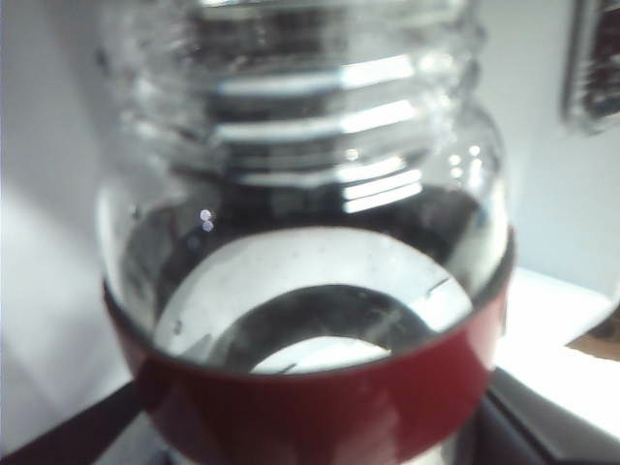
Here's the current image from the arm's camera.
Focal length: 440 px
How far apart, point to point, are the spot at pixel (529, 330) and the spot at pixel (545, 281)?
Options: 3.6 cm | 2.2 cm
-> 3.6 cm
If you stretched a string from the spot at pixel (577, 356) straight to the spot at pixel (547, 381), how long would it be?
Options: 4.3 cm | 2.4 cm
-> 2.4 cm
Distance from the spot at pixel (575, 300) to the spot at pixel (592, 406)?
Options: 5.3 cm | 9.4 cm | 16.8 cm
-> 5.3 cm
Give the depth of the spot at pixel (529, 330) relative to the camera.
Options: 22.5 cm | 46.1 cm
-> 22.5 cm
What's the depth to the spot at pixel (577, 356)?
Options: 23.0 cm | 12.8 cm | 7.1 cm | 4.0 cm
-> 23.0 cm
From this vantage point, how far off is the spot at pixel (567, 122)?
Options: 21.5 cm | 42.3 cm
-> 21.5 cm
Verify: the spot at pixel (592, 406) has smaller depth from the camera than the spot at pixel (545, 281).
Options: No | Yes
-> Yes
